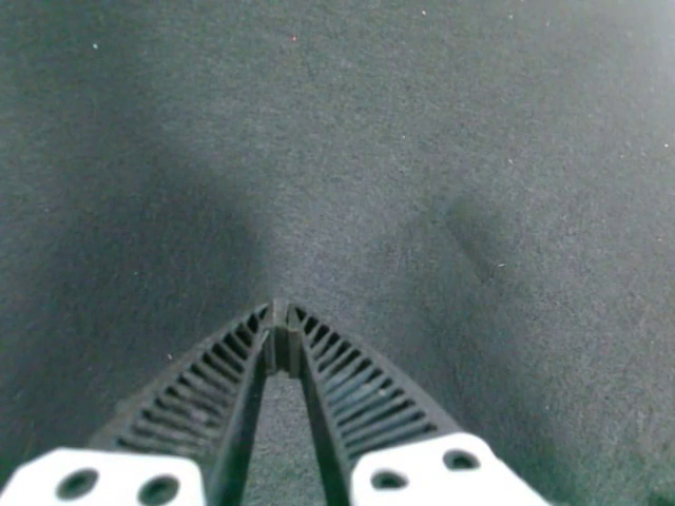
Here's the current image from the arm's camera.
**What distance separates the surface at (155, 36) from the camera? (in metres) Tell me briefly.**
Approximately 0.187 m.

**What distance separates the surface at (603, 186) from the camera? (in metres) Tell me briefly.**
Approximately 0.247 m.

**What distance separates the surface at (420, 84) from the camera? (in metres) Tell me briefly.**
Approximately 0.229 m.

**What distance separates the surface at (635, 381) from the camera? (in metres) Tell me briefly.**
Approximately 0.210 m.

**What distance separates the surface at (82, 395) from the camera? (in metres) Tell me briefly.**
Approximately 0.138 m.

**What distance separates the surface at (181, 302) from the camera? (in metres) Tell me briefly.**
Approximately 0.158 m.

